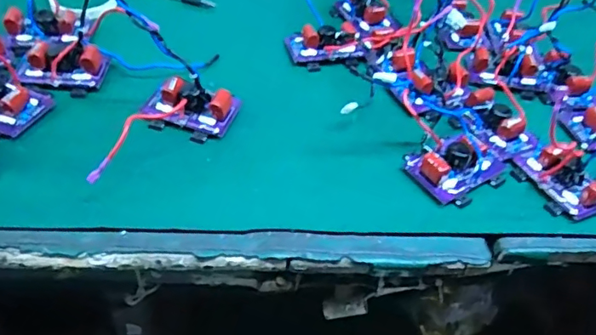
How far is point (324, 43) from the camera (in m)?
0.652
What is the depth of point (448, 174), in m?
0.517
